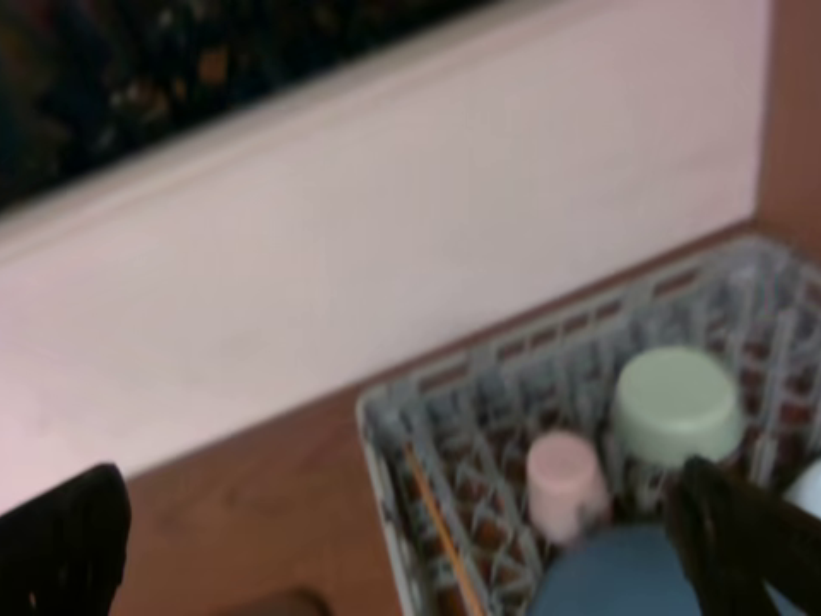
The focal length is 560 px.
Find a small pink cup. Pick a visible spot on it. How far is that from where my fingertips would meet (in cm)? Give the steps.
Where the fingertips would meet: pixel (388, 509), depth ~ 9.5 cm
Small pink cup: pixel (568, 490), depth ~ 45.9 cm
Ahead = object depth - fingertip depth = 45.9 - 9.5 = 36.4 cm
Right of the fingertips ~ 14.8 cm
Down from the fingertips ~ 11.8 cm
Distance = sqrt(ahead**2 + right**2 + down**2) = sqrt(36.4**2 + 14.8**2 + 11.8**2) = 41.0 cm
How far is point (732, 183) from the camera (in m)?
0.726
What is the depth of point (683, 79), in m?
0.625
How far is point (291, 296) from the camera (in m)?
0.680
